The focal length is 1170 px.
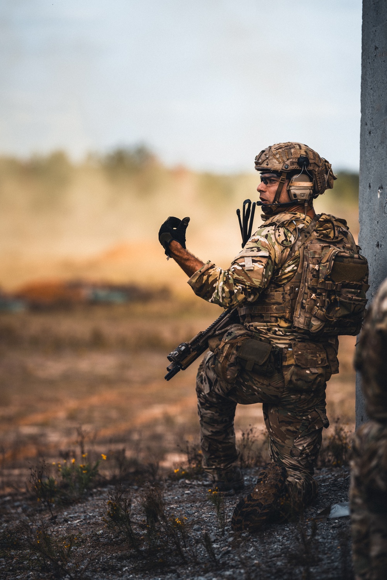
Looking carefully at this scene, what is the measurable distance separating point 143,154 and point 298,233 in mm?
37720

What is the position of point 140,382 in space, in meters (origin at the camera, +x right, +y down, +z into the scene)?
(-1.39, 2.40, 30.53)

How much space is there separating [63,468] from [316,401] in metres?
4.06

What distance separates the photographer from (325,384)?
24.4 ft

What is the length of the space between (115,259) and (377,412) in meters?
38.7

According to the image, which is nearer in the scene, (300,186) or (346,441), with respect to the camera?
(300,186)

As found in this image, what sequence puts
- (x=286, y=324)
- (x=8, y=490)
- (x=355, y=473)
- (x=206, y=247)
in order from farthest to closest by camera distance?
(x=206, y=247) → (x=8, y=490) → (x=286, y=324) → (x=355, y=473)

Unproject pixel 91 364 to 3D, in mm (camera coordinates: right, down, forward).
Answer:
(-3017, 2207, 34562)

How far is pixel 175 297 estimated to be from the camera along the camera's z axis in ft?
139

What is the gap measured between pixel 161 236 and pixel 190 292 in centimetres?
3518

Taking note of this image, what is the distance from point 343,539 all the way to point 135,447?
35.6 feet

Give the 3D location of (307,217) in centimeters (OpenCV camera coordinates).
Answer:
(72, -46, 743)

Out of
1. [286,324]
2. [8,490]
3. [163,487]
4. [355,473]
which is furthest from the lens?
[8,490]

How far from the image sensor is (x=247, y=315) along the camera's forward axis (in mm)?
7547

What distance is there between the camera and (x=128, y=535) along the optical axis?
7.23 m

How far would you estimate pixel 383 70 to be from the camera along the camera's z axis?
813cm

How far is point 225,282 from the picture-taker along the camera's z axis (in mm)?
6902

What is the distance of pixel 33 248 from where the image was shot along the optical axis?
41.9 metres

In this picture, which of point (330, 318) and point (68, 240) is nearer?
point (330, 318)

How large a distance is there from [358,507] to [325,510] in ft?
9.52

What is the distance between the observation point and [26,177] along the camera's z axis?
43125mm

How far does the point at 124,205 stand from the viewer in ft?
146

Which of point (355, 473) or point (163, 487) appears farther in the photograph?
point (163, 487)
